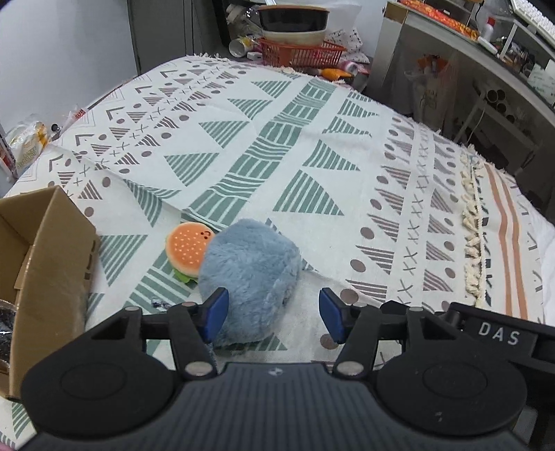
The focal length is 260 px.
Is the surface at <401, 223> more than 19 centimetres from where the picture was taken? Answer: Yes.
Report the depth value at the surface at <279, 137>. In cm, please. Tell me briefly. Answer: From the viewpoint of this photo, the surface at <279, 137> is 34.8 centimetres away.
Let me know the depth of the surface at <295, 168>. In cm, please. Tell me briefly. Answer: From where the picture was taken, the surface at <295, 168> is about 30.7 centimetres away.
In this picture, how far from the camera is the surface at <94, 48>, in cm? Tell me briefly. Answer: From where the picture was taken, the surface at <94, 48> is about 83.8 centimetres away.
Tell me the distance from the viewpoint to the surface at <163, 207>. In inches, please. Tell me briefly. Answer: In this image, the depth of the surface at <163, 207> is roughly 10.3 inches.
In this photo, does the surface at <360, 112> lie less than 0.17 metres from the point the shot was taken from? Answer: No.
